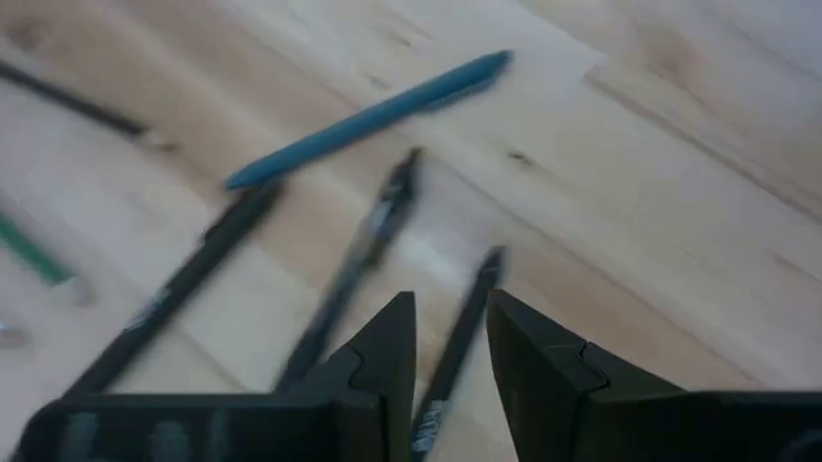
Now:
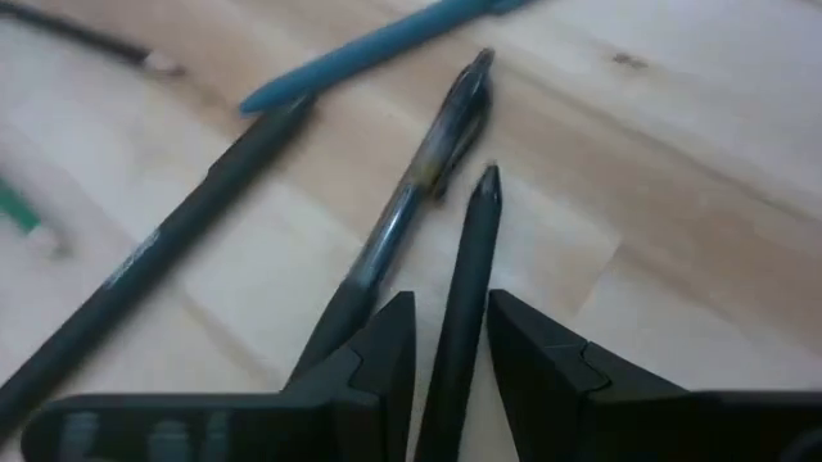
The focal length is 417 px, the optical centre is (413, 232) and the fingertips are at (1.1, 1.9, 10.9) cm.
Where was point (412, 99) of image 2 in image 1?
[357, 179]
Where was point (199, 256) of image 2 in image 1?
[194, 306]
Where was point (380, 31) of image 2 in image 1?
[336, 126]
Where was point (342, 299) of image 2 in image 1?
[305, 342]
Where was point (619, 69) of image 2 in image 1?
[515, 165]
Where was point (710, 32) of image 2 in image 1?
[583, 139]
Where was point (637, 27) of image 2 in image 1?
[529, 132]
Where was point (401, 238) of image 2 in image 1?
[348, 294]
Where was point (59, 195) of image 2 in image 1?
[77, 251]
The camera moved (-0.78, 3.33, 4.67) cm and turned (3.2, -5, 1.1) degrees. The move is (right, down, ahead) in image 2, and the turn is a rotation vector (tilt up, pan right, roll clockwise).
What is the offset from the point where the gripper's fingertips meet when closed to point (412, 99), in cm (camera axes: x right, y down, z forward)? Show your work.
Match in image 1: (357, 179)
Lens distortion: small
With the camera's turn undone = (357, 179) rotated by (-3.2, 5, -1.1) degrees = (393, 204)
Disparity in y = 204 - 99 = 105 px
Pixels from centre = 204 - 232 = -28 px
Depth = (focal length · move down - pixels from centre · move ahead) / disparity = (417 · 3.33 - (-28) · 4.67) / 105 = (1388.61 - (-130.76)) / 105 = 1519.37 / 105 = 14.5 cm
Right of the camera = (x - centre x) · depth / focal length = (412 - 413) · 14.5 / 417 = 0.0 cm
Down from the camera = (y - centre y) · depth / focal length = (99 - 232) · 14.5 / 417 = -4.6 cm
Offset = (right, down, depth) - fingertips = (0.0, -4.6, 14.5) - (1.1, 1.9, 10.9) = (-1.1, -6.5, 3.6) cm
Is that point where the fingertips would close? no
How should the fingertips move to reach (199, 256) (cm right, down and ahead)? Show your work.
Match in image 1: (194, 306)
Lens distortion: small
With the camera's turn undone = (194, 306) rotated by (-3.2, 5, -1.1) degrees = (238, 331)
Disparity in y = 331 - 256 = 75 px
Pixels from centre = 331 - 232 = 99 px
Depth = (focal length · move down - pixels from centre · move ahead) / disparity = (417 · 3.33 - 99 · 4.67) / 75 = (1388.61 - 462.33) / 75 = 926.28 / 75 = 12.4 cm
Right of the camera = (x - centre x) · depth / focal length = (199 - 413) · 12.4 / 417 = -6.4 cm
Down from the camera = (y - centre y) · depth / focal length = (256 - 232) · 12.4 / 417 = 0.7 cm
Offset = (right, down, depth) - fingertips = (-6.4, 0.7, 12.4) - (1.1, 1.9, 10.9) = (-7.5, -1.2, 1.5) cm
Is that point where the fingertips would close? no
